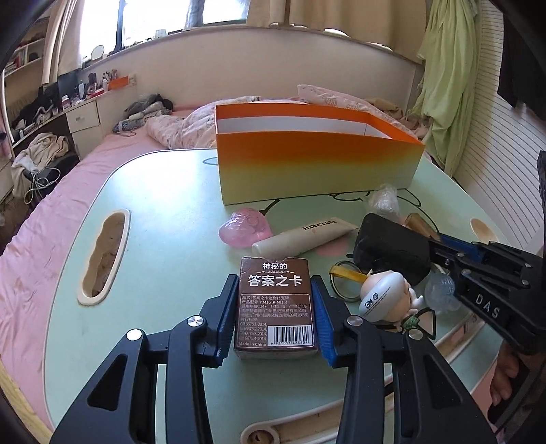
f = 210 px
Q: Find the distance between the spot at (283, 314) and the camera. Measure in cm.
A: 9.7 centimetres
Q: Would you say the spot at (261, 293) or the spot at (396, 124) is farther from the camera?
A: The spot at (396, 124)
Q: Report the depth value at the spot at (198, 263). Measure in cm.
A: 14.1 centimetres
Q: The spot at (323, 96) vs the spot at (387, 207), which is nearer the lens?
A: The spot at (387, 207)
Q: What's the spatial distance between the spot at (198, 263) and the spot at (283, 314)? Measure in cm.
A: 7.5 centimetres
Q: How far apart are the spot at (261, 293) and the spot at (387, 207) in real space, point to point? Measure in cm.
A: 12.3 centimetres
